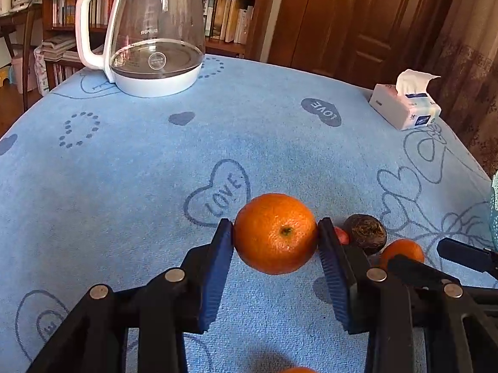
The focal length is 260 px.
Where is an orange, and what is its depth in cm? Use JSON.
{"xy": [274, 229], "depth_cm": 10.9}
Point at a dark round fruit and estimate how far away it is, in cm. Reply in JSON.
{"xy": [367, 233], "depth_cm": 21.5}
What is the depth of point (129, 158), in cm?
23.7
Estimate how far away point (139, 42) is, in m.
0.294
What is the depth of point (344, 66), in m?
1.299
